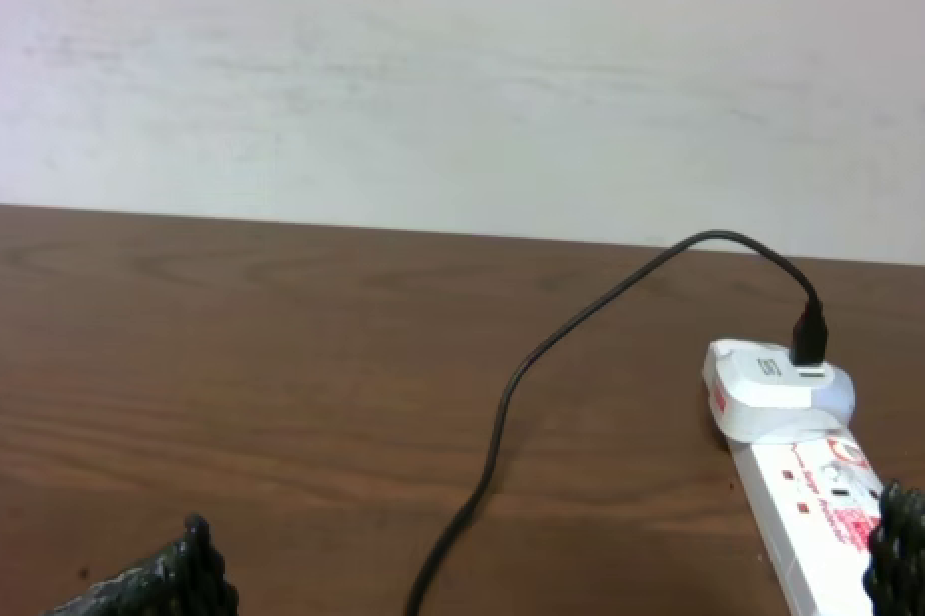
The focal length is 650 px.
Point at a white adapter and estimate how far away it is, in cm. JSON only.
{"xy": [783, 404], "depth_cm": 32.3}
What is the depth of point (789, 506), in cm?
29.4
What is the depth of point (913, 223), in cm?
59.8
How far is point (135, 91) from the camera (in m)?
0.56
